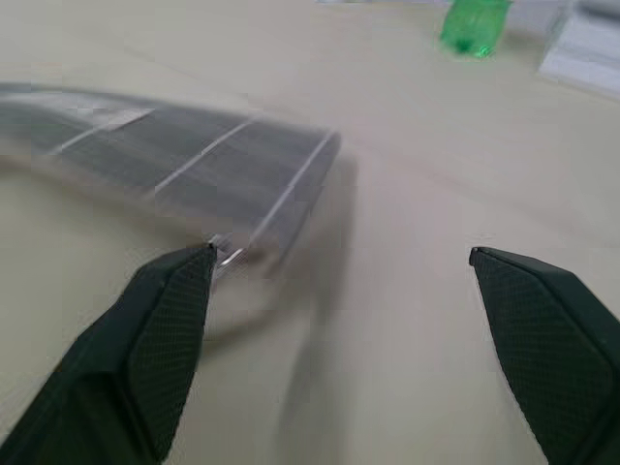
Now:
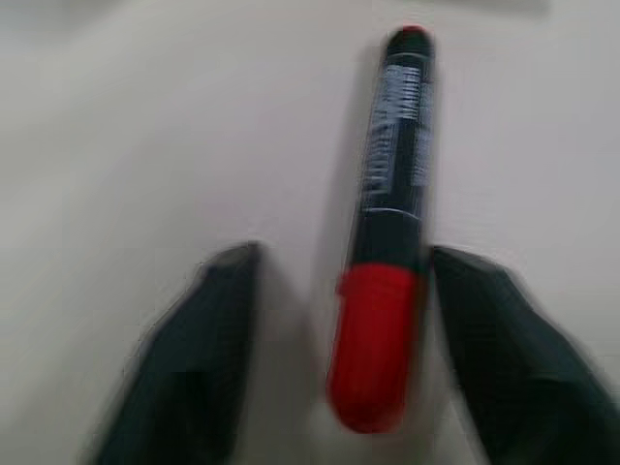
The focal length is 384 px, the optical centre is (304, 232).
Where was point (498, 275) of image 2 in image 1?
on the gripper
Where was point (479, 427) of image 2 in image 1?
on the gripper
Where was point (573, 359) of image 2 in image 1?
on the gripper
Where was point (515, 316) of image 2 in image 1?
on the gripper
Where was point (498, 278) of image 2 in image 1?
on the gripper
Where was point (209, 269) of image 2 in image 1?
on the gripper
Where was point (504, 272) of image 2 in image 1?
on the gripper
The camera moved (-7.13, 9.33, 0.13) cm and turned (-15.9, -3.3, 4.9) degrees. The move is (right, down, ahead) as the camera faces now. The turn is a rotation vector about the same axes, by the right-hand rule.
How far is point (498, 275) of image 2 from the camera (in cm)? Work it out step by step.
In image 1: it moves with the camera, so can't triangulate
Depth by eye ≈ 7.7 cm
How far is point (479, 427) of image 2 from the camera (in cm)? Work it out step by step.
In image 1: it moves with the camera, so can't triangulate
Depth by eye ≈ 7.1 cm
